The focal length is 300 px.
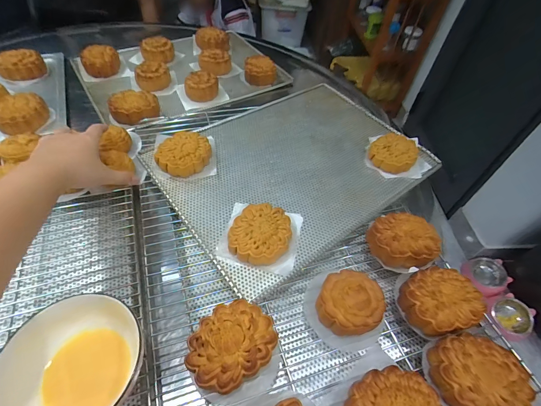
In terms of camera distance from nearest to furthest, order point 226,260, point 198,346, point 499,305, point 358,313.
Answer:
point 198,346 → point 358,313 → point 226,260 → point 499,305

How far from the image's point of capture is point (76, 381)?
0.276 meters

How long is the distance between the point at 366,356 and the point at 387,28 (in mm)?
1975

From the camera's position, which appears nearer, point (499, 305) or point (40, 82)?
point (40, 82)

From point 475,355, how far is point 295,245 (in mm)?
224

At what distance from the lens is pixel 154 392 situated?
295mm

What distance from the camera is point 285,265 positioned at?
1.257 ft

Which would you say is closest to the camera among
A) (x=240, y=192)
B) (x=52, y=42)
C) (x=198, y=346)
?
(x=198, y=346)

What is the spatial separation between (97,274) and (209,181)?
20.1cm

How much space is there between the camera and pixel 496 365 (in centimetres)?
29.1

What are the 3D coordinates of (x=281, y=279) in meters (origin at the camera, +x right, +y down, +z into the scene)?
(0.014, 0.096, 0.373)

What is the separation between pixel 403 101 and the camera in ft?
6.755

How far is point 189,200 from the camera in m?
0.444

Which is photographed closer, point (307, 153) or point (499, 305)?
point (307, 153)

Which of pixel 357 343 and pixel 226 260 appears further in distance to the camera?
pixel 226 260

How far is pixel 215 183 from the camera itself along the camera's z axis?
472 mm

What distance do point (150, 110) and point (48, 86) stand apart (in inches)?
9.76

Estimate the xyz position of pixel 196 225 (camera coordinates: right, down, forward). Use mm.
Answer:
(-104, 31, 415)

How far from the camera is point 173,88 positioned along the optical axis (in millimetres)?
682

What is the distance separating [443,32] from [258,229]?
6.661ft

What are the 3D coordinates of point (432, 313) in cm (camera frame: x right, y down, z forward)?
(17.9, 12.1, 32.6)

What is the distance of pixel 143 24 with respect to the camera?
200.9 cm

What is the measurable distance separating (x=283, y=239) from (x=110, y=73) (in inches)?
22.88
